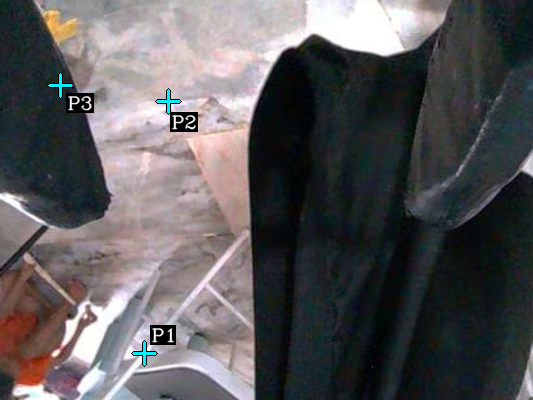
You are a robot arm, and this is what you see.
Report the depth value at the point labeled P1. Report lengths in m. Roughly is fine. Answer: Somewhere near 1.13 meters.
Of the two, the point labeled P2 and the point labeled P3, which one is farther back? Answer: the point labeled P2
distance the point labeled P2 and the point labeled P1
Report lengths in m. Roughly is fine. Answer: About 0.61 meters.
